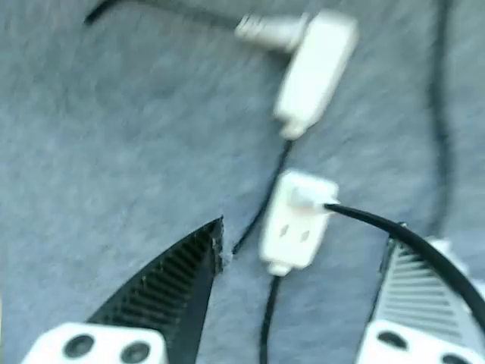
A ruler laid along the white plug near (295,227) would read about 6.6 cm.
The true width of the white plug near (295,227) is 3.4 cm.
